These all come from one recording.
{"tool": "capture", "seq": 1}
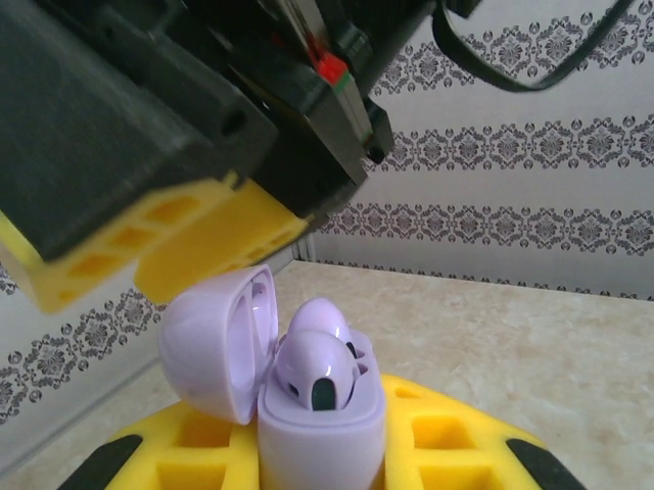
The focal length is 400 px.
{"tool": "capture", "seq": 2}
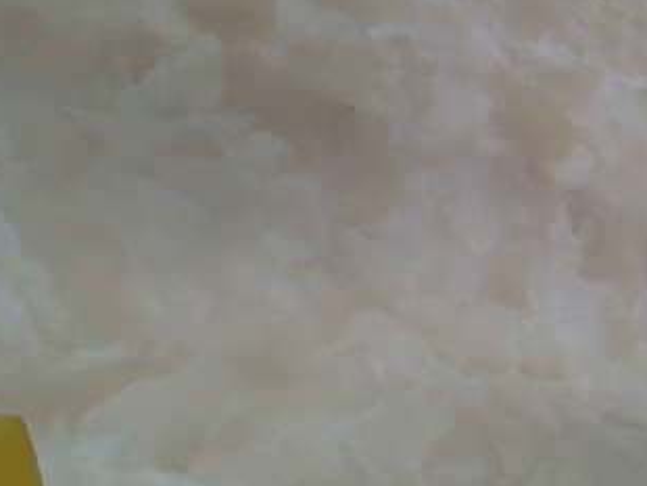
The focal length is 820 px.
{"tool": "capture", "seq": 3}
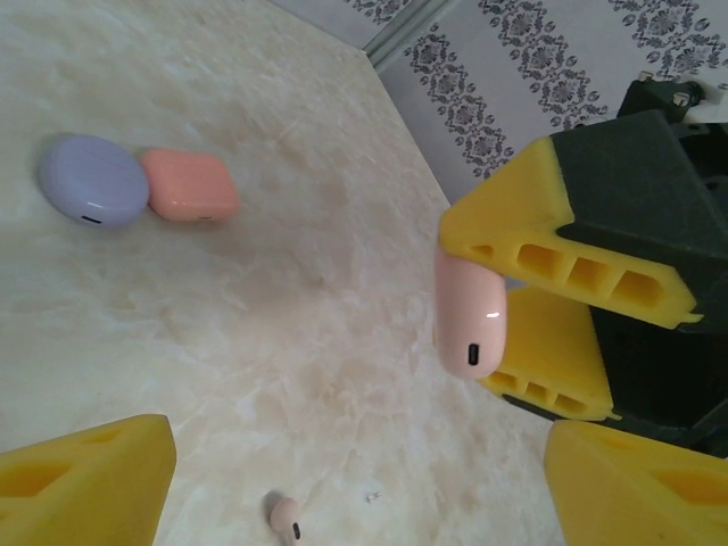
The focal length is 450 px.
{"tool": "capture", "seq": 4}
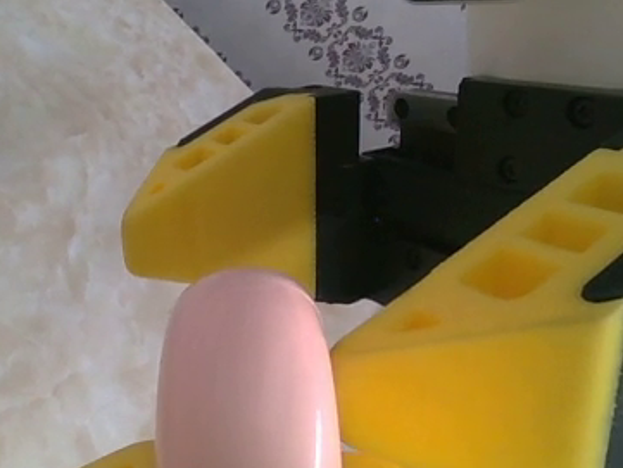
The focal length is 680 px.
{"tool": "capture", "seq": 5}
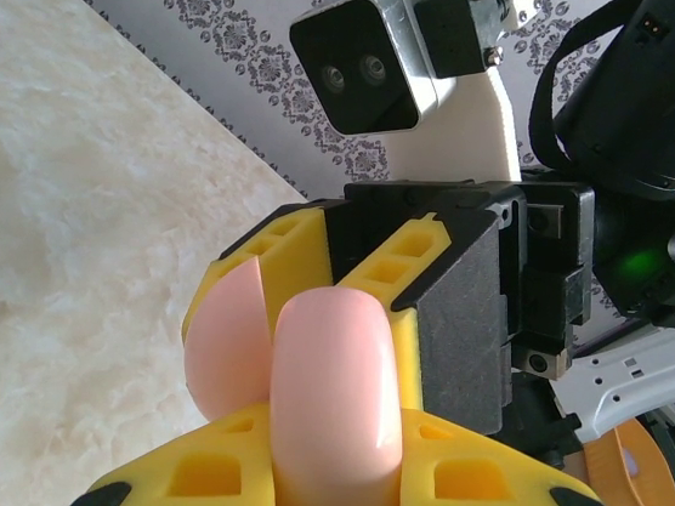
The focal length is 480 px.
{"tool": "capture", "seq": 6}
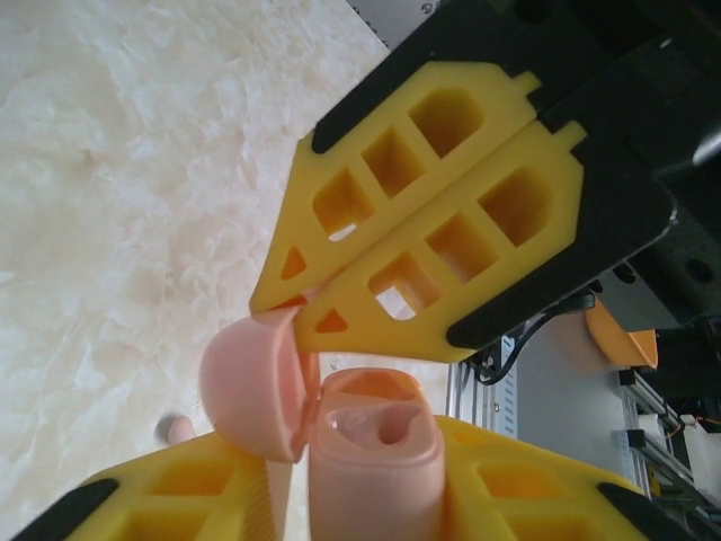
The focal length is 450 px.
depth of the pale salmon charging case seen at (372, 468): 0.06 metres
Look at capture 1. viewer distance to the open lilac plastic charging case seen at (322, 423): 0.06 metres
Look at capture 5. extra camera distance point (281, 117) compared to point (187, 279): 0.25 metres
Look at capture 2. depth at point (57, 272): 0.26 metres
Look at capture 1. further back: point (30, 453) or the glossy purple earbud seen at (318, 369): point (30, 453)
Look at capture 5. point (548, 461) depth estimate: 0.41 metres
